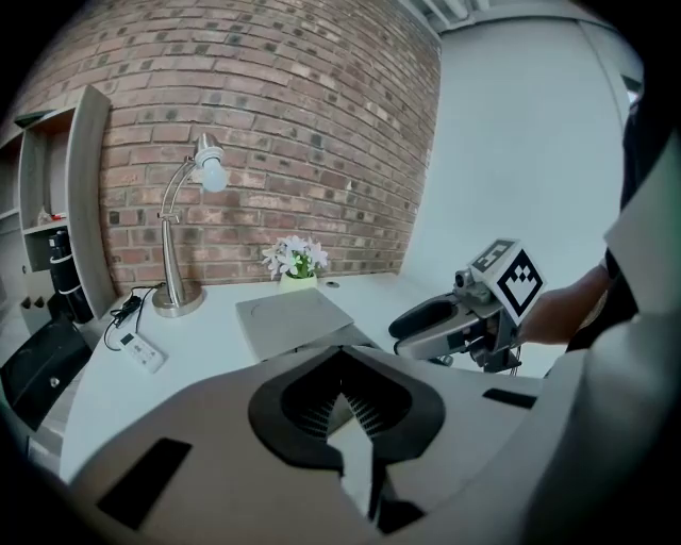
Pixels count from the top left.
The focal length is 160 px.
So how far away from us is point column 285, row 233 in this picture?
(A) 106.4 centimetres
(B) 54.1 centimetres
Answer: (B) 54.1 centimetres
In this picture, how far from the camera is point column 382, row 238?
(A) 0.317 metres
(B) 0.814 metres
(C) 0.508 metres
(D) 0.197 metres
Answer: (B) 0.814 metres
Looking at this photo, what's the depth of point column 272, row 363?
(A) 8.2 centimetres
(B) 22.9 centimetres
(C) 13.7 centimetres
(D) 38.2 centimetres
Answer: (A) 8.2 centimetres
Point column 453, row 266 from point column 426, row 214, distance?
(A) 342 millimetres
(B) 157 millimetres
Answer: (A) 342 millimetres
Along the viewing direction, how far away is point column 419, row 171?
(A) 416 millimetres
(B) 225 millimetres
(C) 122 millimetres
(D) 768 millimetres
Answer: (D) 768 millimetres
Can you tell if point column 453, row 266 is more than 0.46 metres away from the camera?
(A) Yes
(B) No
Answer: (A) Yes
